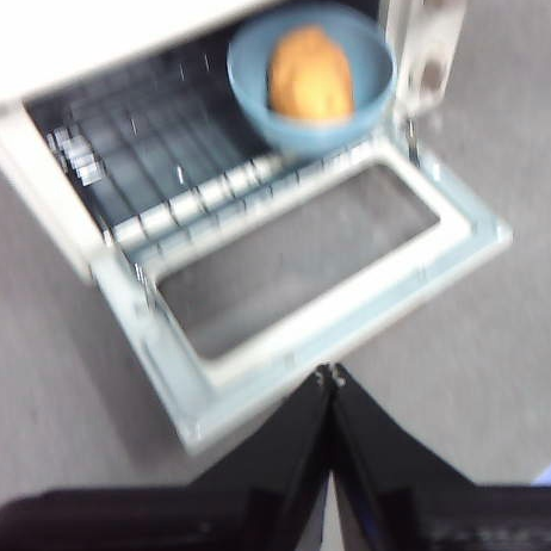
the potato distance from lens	400 mm
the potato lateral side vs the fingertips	Left
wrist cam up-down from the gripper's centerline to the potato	Up: 69 mm
